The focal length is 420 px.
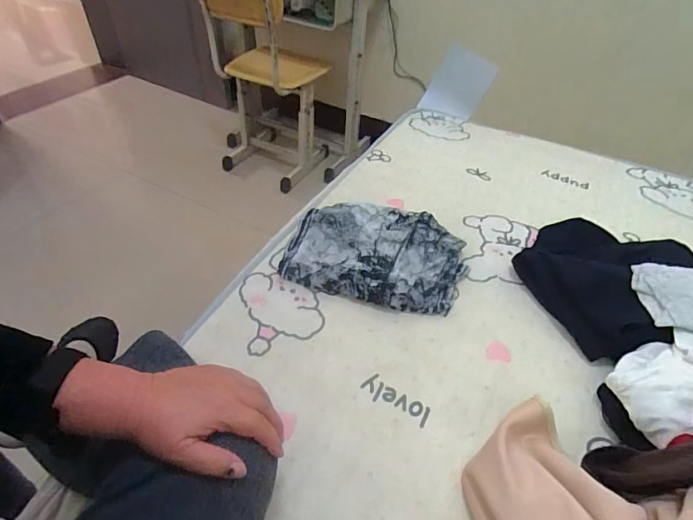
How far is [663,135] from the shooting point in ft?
5.045

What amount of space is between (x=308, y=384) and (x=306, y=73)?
1.266m

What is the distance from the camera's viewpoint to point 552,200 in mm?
932

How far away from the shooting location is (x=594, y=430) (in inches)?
21.86

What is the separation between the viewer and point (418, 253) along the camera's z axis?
74.2cm

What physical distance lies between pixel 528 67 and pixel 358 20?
2.085 feet

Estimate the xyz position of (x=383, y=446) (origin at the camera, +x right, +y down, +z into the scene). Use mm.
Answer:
(48, 237, 539)

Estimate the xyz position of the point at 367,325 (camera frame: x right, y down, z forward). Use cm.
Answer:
(3.3, 10.4, 66.8)

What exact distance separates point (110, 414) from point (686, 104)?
1863 mm

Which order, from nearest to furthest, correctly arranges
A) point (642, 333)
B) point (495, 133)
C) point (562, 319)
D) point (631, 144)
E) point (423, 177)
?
point (642, 333)
point (562, 319)
point (423, 177)
point (495, 133)
point (631, 144)

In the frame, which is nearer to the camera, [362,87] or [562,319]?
[562,319]

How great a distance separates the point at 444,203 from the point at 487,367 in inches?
15.38

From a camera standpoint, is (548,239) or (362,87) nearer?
(548,239)

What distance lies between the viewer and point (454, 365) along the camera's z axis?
61.6cm

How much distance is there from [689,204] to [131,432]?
1.147 meters

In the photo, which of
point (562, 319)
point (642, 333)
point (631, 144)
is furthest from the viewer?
point (631, 144)

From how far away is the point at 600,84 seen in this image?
58.39 inches

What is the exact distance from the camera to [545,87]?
155.2cm

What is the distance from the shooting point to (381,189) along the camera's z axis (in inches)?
36.71

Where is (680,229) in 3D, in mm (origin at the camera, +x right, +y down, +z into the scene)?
(690, -63, 873)

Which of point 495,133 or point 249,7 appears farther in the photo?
point 249,7

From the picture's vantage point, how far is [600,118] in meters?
1.566

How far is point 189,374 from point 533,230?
703 millimetres
